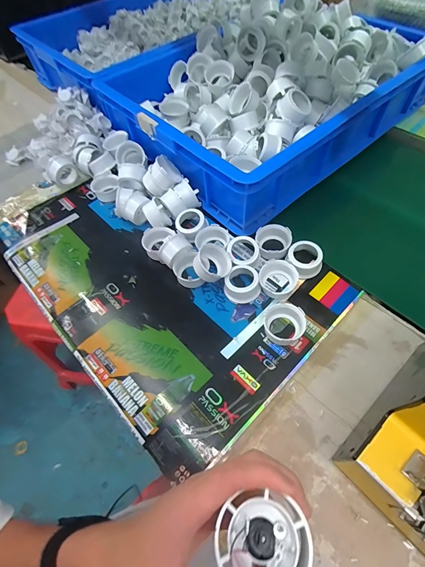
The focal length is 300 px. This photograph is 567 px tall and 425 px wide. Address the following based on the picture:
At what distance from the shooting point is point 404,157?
608 mm

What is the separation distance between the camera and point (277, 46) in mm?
562

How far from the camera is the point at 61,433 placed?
3.330 feet

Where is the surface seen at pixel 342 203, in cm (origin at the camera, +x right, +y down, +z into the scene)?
(29.9, -18.5, 68.2)

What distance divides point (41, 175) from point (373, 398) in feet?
2.30

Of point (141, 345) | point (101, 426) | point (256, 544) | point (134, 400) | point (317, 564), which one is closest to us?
point (256, 544)

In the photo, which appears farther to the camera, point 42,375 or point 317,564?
point 42,375

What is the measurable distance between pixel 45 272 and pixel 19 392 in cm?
86.7

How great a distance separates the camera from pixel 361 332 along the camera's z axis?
0.40m

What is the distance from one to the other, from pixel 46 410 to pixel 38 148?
0.88m

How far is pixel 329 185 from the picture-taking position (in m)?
0.66

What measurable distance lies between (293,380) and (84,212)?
1.489 feet

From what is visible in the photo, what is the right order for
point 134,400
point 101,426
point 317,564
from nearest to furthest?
point 317,564 → point 134,400 → point 101,426

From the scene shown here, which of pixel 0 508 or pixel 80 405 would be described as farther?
pixel 80 405

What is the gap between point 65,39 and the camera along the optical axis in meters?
0.78

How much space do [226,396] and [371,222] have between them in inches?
22.02

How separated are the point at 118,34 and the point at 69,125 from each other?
16.06 inches

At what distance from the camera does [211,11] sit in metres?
0.78

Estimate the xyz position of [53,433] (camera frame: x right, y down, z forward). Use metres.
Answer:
(-0.546, 0.516, 1.017)

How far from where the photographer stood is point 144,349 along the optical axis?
15.51 inches

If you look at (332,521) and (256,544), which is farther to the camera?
(332,521)

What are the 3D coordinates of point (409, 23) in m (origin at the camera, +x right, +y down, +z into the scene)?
(0.413, -0.545, 0.620)

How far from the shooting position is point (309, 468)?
0.32m
